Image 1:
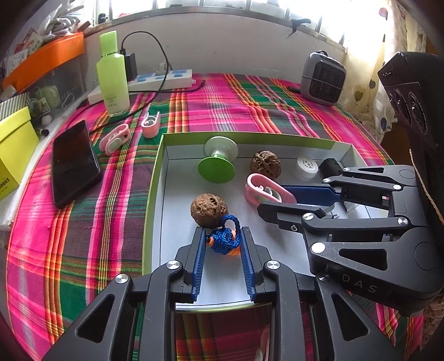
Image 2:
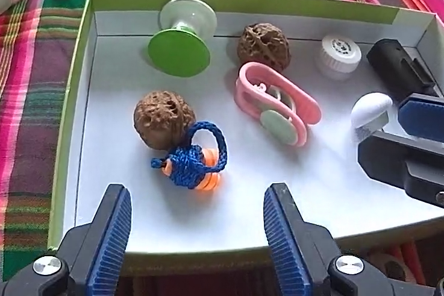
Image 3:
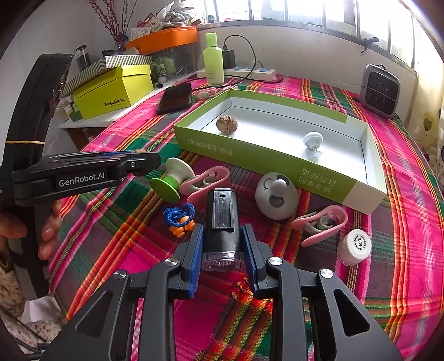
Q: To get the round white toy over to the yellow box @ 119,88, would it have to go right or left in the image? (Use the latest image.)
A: left
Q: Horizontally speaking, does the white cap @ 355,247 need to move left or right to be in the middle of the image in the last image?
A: left
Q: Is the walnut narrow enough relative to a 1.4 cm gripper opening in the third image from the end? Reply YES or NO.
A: NO
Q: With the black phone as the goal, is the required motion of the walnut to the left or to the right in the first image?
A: left
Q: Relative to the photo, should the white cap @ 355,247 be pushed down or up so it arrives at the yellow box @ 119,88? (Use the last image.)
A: up
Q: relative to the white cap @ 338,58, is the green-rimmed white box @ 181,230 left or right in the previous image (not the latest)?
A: left
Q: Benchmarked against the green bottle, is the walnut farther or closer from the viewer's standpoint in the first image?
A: closer
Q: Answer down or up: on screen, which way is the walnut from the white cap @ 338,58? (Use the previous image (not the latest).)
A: down
